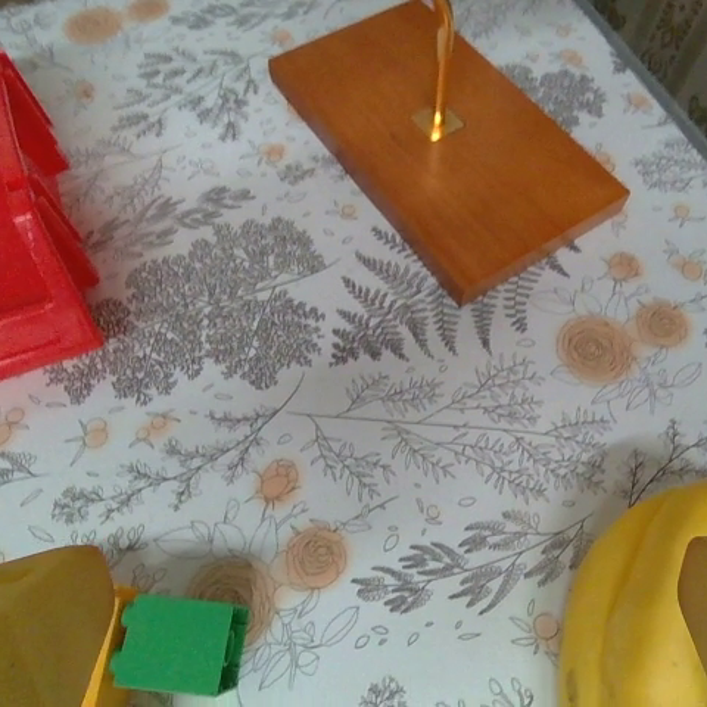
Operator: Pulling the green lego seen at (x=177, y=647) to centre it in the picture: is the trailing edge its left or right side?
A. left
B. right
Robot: A.
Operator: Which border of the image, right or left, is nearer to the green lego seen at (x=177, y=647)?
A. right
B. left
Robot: B.
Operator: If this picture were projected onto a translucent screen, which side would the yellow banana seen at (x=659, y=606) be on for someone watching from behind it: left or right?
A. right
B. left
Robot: B.
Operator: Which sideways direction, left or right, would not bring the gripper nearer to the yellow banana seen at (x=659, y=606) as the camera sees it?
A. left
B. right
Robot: A.
